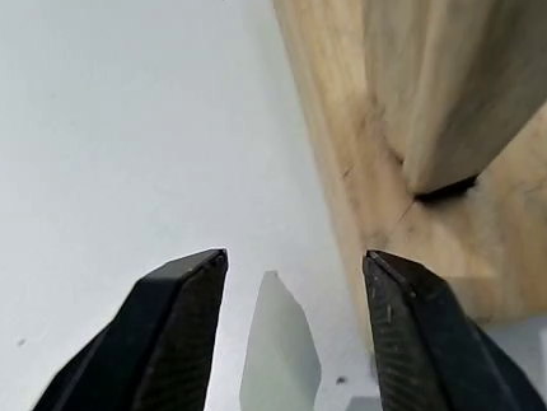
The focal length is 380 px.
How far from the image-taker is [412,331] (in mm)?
60

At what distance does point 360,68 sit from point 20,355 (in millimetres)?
140

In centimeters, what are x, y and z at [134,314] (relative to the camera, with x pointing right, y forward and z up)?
(-2.4, 6.6, -1.9)

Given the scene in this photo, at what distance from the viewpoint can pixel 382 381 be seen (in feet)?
0.258

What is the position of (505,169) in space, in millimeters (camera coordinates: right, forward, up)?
(65, 105, 10)

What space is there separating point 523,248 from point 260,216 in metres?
0.080

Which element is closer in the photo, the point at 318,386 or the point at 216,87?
the point at 318,386

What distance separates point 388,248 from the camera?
110 mm

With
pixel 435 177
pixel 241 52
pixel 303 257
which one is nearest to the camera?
pixel 435 177

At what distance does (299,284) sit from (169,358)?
2.48 inches

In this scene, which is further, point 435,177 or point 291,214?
point 291,214

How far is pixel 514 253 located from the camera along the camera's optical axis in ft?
0.323

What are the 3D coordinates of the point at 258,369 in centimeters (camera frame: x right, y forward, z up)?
(-0.5, 11.5, -5.1)

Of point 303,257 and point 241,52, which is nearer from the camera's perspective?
point 303,257

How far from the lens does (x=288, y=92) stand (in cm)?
15.0

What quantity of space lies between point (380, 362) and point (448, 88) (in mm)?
56

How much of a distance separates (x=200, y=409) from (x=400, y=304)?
1.89 inches

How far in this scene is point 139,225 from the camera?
139 millimetres

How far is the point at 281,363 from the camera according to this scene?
11.4 cm

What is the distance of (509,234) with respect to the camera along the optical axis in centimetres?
10.0

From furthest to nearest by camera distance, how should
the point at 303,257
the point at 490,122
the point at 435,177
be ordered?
1. the point at 303,257
2. the point at 435,177
3. the point at 490,122

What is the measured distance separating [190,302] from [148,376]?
0.018 metres

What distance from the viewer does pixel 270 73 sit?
155 mm
